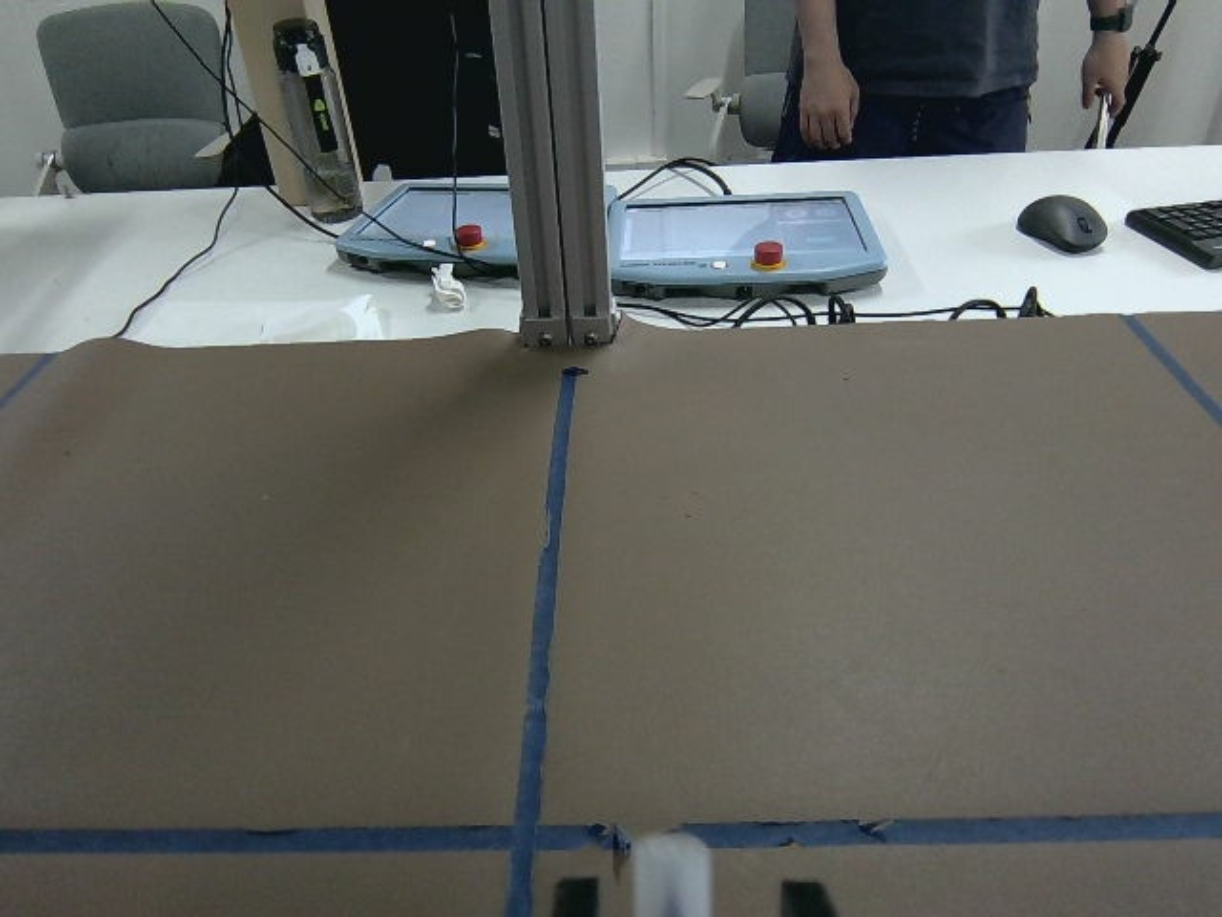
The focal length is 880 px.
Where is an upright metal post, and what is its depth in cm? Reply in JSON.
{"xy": [556, 170], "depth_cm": 55.8}
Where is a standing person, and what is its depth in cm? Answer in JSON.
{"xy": [938, 69], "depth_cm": 139.4}
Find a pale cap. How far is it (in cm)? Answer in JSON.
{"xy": [673, 875], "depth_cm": 32.1}
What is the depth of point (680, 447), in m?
0.536
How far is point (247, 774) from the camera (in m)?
0.364
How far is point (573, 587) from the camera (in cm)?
44.3
